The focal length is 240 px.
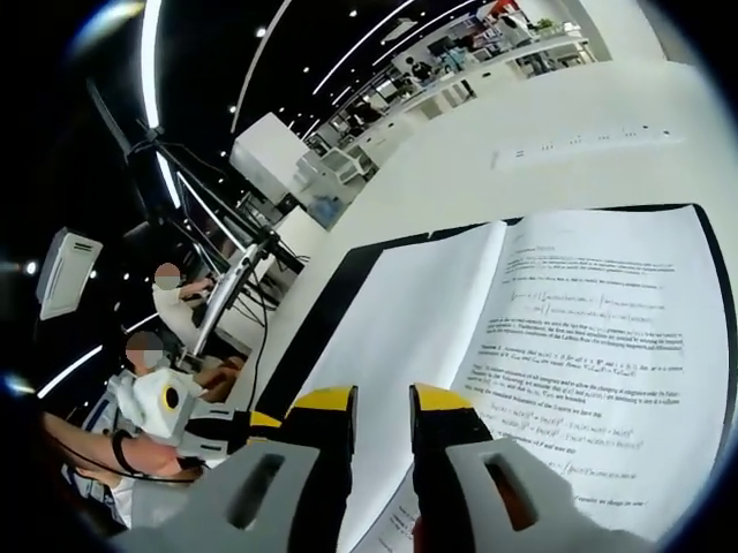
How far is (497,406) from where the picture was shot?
0.355 feet

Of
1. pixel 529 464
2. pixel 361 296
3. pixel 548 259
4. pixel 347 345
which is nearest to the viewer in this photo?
pixel 529 464

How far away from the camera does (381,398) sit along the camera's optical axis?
0.174m

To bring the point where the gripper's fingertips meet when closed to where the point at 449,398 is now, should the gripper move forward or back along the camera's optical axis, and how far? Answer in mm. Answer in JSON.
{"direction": "back", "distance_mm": 29}

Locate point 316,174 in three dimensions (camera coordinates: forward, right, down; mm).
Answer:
(3385, -944, -1643)

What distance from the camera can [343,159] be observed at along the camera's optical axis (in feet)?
9.328

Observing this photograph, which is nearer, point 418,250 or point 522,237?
point 522,237

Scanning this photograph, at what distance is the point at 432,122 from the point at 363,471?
38.12 inches

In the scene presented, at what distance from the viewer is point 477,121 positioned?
1.481 feet

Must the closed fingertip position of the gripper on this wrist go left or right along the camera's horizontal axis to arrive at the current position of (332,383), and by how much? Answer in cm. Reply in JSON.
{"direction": "left", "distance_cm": 5.0}

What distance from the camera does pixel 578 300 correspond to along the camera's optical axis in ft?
0.354

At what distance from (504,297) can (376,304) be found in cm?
14.6

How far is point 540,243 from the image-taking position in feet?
0.489

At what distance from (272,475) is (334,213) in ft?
12.960

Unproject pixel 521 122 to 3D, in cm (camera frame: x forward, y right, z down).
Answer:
(30.8, 25.5, -28.4)

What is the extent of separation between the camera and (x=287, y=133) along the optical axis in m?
3.829

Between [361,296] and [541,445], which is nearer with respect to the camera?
[541,445]

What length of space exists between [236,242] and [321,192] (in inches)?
144.01

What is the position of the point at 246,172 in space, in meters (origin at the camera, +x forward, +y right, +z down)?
(3.943, -2.605, -2.166)

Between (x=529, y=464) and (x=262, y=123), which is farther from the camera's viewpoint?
(x=262, y=123)

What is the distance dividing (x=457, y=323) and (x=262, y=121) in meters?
5.192

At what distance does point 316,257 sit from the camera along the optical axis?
56.1cm

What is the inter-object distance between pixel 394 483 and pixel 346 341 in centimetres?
16.5

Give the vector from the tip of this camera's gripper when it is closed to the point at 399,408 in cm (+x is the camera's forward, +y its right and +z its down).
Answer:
(3.0, 1.1, 2.7)

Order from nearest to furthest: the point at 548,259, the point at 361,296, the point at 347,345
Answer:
the point at 548,259 → the point at 347,345 → the point at 361,296

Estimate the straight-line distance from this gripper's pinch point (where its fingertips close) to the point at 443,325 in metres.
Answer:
0.075

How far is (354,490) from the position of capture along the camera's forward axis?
0.413ft
